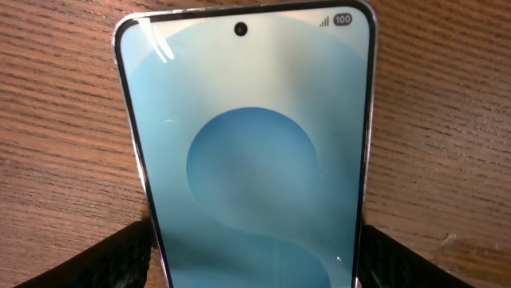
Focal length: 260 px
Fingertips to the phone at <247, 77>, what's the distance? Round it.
2 in
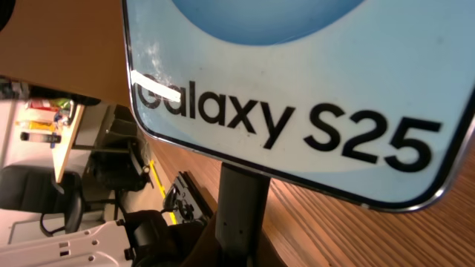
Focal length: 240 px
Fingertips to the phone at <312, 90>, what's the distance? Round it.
3 in
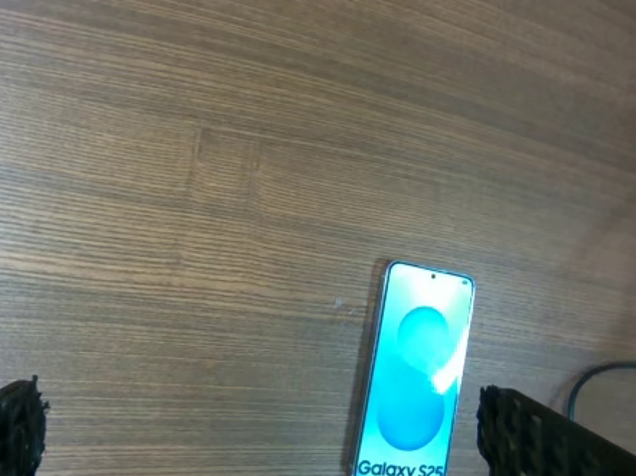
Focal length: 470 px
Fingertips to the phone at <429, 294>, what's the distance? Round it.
9 in
